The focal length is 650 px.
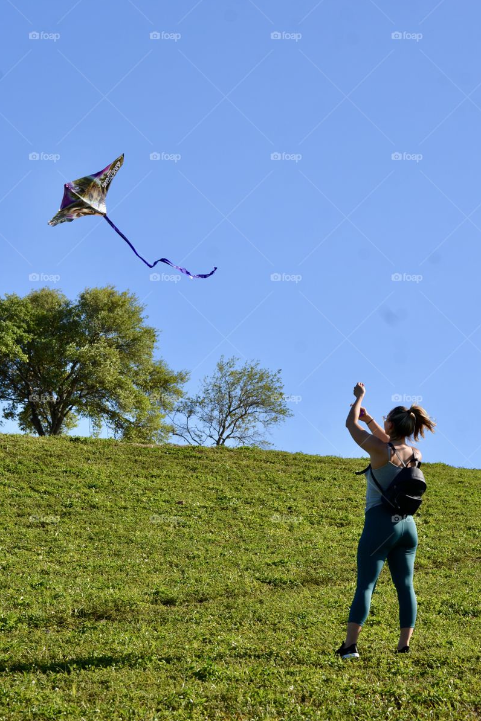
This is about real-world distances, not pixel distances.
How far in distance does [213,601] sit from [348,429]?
6689mm

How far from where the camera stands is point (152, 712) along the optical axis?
7038 mm

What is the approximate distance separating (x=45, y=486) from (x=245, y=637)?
13759mm

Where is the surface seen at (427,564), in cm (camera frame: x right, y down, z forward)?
(485, 529, 1691)

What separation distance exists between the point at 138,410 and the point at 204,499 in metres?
25.1

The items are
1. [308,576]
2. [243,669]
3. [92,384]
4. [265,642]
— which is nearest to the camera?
[243,669]

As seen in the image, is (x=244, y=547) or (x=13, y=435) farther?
(x=13, y=435)

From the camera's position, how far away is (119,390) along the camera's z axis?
45511mm

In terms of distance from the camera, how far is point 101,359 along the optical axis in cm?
4455

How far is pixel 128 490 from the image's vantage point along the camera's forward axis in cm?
2274

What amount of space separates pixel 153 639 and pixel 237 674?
8.08 ft

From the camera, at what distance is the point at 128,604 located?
12549 mm

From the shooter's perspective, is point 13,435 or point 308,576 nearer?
point 308,576

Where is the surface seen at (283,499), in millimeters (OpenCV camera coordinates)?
(1543, 4985, 23321)

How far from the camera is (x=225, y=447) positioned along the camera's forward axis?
3030 cm

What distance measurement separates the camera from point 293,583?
576 inches

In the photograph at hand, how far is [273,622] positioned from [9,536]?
9301 mm

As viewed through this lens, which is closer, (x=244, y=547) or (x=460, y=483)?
(x=244, y=547)

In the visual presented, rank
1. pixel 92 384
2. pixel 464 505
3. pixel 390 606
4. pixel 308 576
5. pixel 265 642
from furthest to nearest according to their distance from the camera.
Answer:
pixel 92 384 → pixel 464 505 → pixel 308 576 → pixel 390 606 → pixel 265 642

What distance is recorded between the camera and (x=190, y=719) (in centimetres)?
686

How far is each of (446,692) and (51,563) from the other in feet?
35.5

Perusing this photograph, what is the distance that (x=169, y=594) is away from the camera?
13.3 m

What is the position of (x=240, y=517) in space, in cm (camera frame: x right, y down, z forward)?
(-1, 503, 2089)
